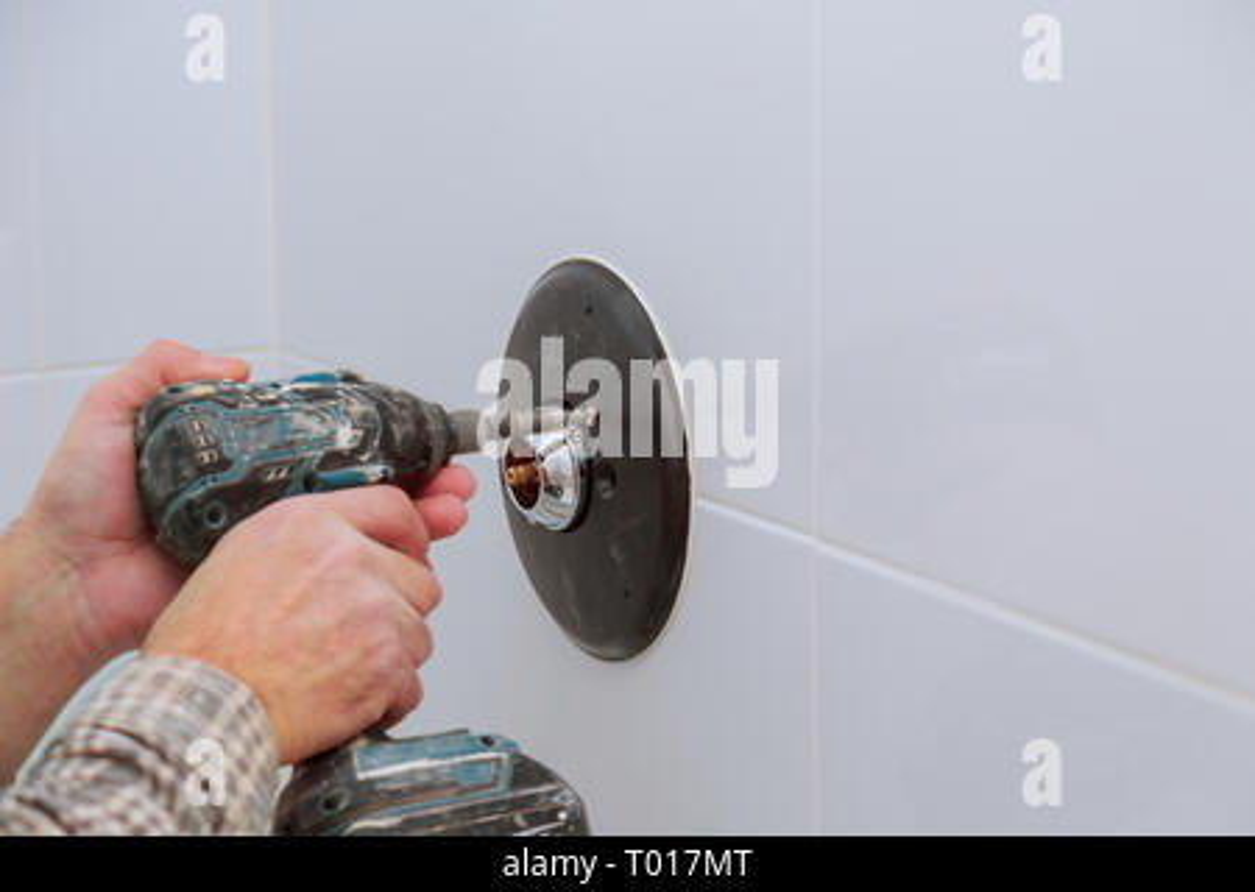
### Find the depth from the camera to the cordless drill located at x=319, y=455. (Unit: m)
It's roughly 0.819 m from the lens.

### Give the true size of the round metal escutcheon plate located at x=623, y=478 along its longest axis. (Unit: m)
Roughly 0.179 m at its longest.

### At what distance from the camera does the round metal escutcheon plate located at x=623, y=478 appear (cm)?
Depth: 84.3 cm.

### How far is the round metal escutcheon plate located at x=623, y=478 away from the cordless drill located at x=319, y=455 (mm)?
Around 133 mm, point to point.

